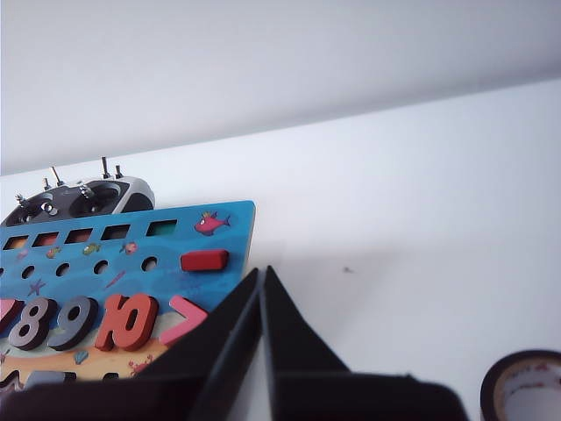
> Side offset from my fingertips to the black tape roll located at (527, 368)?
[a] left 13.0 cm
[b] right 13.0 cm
b
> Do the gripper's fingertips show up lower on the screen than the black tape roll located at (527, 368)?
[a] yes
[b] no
b
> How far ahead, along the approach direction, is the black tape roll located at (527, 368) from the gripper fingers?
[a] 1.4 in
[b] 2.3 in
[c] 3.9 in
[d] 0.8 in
a
